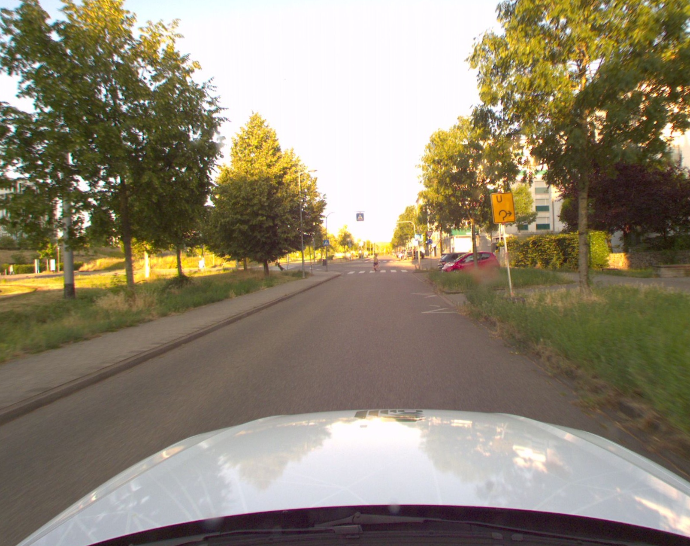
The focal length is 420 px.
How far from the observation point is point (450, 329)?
8.10m

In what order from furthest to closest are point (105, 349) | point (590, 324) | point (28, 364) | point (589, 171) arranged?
point (589, 171) > point (105, 349) > point (28, 364) > point (590, 324)

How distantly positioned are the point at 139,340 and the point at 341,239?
218 ft

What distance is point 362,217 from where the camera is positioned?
42.9 metres

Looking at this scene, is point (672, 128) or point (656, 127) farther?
point (672, 128)

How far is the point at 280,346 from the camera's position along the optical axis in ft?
24.0

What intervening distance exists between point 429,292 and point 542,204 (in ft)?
181

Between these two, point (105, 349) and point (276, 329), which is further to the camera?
point (276, 329)

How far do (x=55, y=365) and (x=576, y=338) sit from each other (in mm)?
7037

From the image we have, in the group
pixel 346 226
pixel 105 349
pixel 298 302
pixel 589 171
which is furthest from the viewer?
pixel 346 226

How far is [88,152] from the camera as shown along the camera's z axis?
9583mm

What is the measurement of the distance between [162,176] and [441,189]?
1260 cm

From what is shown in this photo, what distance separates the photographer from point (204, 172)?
11.8 m

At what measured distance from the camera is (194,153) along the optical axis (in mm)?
10926

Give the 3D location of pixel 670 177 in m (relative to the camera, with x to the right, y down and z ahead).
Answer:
(17.52, -5.05, 20.53)

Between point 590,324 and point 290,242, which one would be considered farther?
point 290,242

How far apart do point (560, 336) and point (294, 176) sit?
2515cm

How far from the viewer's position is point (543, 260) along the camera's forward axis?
981 inches

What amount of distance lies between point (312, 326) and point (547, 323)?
494 cm

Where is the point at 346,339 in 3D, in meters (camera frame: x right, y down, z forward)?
(0.06, 1.15, 7.49)

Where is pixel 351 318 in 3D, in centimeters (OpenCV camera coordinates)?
(20, 105, 997)

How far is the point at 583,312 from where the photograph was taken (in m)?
6.88

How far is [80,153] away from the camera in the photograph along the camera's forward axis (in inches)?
400
